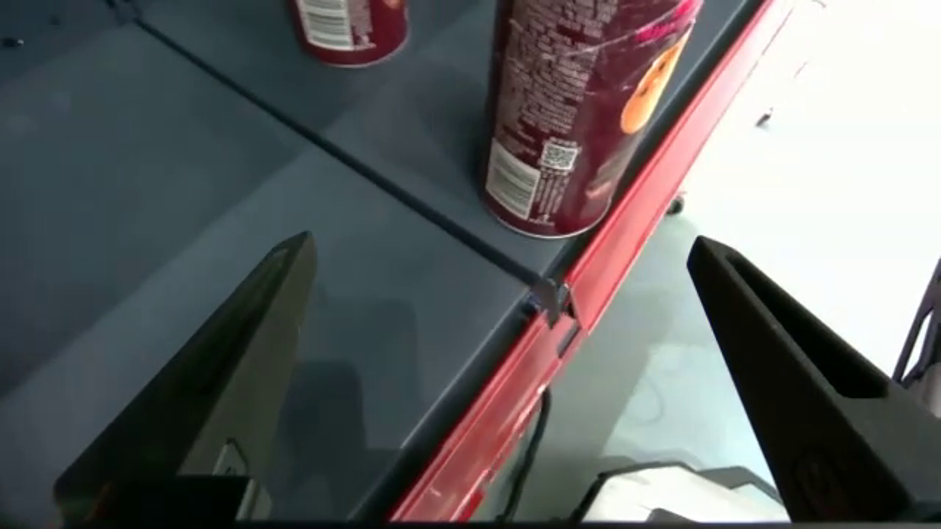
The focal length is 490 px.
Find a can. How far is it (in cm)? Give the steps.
Pixel: (355, 30)
Edge pixels: (300, 33), (408, 33)
Size in pixels = 408 − 300 = 108 px
Physical size ≈ 5.8 cm
Distance = focal length × physical size / size in pixels = 490 × 5.8 / 108 = 26.3 cm
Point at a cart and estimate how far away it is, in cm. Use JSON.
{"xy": [197, 146], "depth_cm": 24.4}
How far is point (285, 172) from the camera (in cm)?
23.9
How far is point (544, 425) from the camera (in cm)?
107.6
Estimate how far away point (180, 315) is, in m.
0.202
